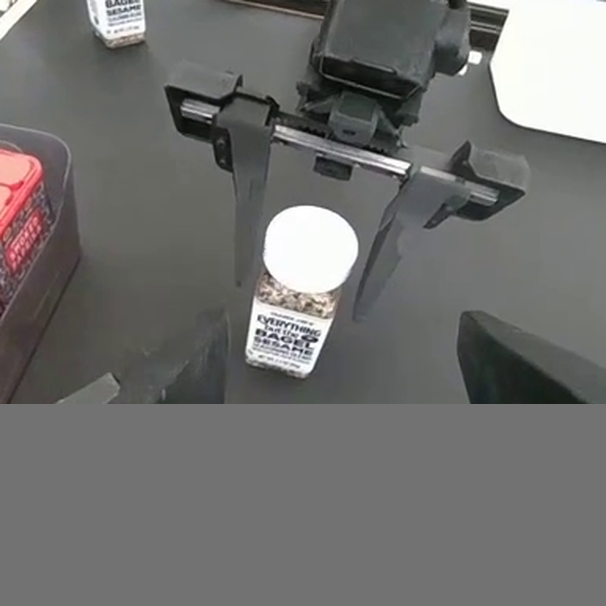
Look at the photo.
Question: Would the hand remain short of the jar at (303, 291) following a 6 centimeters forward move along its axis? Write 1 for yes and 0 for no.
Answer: 1

